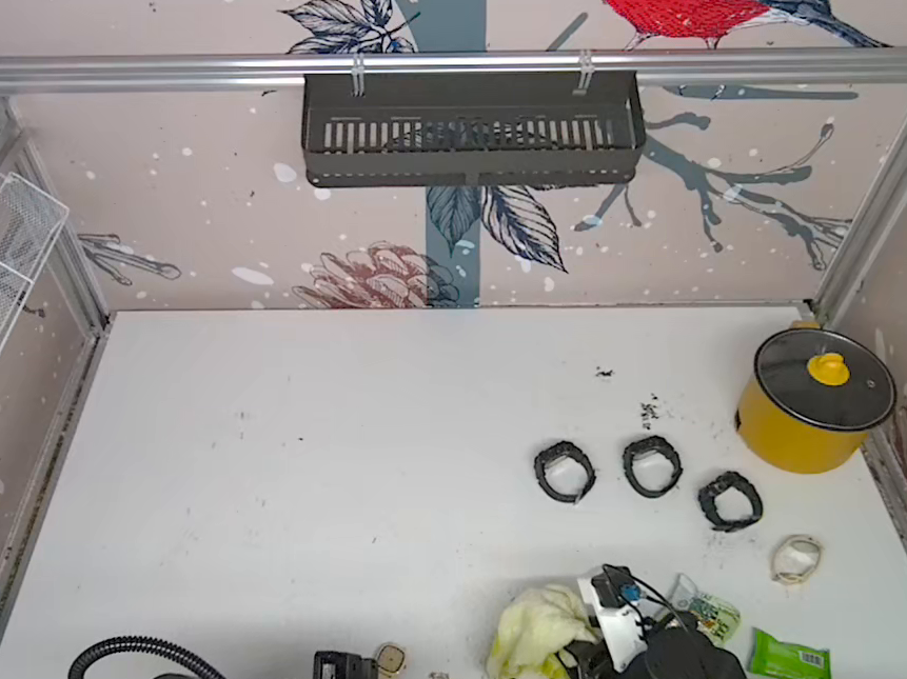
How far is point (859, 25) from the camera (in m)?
0.929
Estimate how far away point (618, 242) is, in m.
1.193
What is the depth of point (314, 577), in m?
0.945
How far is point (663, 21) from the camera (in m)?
0.935
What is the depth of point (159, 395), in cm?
116.6
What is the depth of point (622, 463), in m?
1.037
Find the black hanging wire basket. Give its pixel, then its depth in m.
(410, 131), 1.083 m
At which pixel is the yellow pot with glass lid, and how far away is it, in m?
(809, 397), 0.985 m
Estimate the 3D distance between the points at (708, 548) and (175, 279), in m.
0.885
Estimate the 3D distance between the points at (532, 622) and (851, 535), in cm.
49.6
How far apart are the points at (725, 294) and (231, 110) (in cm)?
81.8
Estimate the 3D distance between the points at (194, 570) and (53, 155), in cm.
59.6
